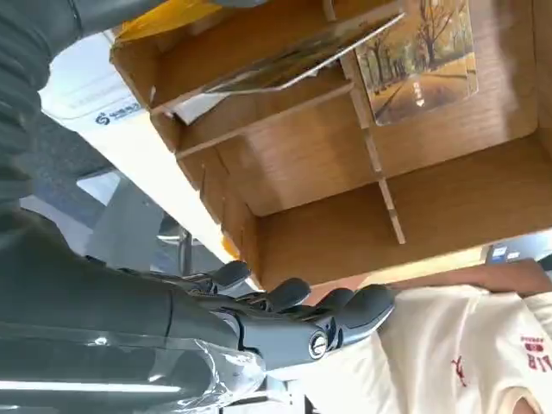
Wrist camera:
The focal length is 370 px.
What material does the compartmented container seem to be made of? Brown wood
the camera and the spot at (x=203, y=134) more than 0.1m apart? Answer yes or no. yes
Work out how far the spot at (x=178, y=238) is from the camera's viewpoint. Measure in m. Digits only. 1.92
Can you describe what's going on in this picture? A black robotic hand reaches in from the left beside a brown wooden box with dividers inside. Printed cards with an autumn tree scene are in the box, and a person in a cream-coloured top with red markings is at the lower right.
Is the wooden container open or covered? It is open, with its inside compartments in view.
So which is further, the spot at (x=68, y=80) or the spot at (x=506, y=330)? spot at (x=506, y=330)
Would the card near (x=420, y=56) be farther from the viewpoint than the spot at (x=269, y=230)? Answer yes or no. no
